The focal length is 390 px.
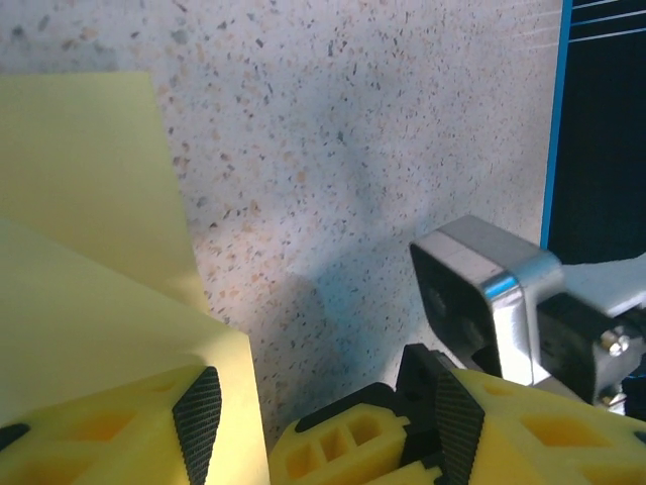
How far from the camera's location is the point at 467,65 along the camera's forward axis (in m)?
0.244

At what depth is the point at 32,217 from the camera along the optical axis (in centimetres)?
7.5

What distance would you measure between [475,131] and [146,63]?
0.756ft

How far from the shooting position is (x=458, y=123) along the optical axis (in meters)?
0.246

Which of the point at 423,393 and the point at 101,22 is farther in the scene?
the point at 423,393

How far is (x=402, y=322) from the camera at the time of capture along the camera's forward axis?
223 mm

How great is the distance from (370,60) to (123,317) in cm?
14.0

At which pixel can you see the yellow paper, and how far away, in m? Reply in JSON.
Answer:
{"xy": [91, 303], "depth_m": 0.076}

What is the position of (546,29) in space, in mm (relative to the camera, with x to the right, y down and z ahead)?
(217, -206, 378)

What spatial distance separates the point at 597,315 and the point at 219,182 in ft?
0.351

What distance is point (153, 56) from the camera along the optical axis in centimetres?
9.7

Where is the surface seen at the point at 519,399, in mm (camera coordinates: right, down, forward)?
(36, 29, 71)

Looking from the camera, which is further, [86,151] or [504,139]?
[504,139]

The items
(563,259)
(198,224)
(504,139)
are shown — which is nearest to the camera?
(198,224)

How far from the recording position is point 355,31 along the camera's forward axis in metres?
0.155

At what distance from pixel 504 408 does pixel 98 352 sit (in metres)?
0.077

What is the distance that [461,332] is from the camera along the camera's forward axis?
0.127m

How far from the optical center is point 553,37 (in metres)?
0.403
